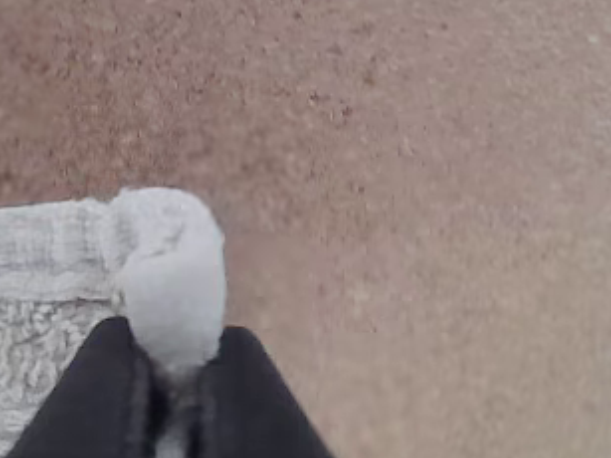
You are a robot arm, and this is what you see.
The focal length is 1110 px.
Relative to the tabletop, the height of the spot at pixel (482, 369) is 0 cm.
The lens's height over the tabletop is 21 cm.
